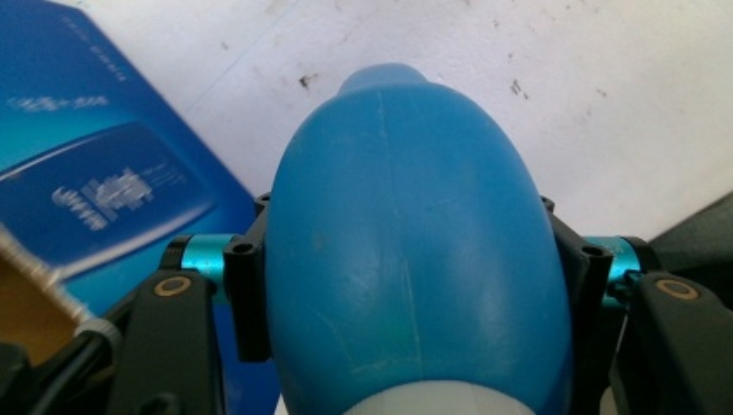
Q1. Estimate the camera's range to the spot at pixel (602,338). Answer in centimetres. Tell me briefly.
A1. 8.2 centimetres from the camera.

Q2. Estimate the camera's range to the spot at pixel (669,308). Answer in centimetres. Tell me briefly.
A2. 6.5 centimetres from the camera.

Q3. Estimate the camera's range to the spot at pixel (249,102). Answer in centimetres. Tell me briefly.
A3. 26.5 centimetres from the camera.

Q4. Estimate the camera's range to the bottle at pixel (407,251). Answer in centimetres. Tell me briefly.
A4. 6.7 centimetres from the camera.

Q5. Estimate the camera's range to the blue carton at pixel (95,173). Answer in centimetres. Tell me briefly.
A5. 16.9 centimetres from the camera.

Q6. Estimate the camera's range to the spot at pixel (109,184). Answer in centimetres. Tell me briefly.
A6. 17.2 centimetres from the camera.

